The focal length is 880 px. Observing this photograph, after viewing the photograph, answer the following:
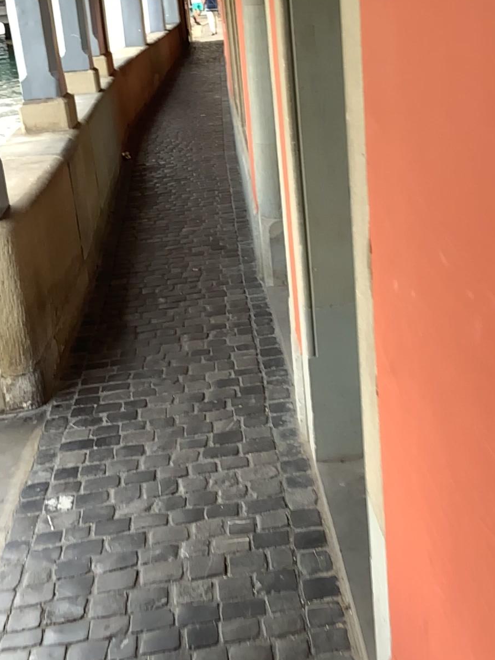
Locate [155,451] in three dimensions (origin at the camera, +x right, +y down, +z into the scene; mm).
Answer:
(-318, 417, 3076)

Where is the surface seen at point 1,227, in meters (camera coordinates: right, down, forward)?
(-0.92, -0.39, 3.33)

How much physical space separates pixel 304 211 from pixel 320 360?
1.69ft

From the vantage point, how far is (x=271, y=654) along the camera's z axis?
2.09m

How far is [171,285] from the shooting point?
4.60 m

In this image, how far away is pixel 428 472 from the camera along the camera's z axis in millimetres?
1056

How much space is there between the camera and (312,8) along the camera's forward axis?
87.5 inches

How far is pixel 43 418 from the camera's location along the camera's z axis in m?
3.42

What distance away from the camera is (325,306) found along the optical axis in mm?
2740

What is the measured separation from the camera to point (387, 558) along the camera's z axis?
4.33ft

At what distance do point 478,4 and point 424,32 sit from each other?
0.58 ft

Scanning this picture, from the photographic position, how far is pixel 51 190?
3.96 m

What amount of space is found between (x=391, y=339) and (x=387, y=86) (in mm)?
327

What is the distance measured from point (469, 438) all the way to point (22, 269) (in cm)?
296

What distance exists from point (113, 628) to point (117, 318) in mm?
2207

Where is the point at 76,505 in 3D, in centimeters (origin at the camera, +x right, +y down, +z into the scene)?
(-54, 55, 281)

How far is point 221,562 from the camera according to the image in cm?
245
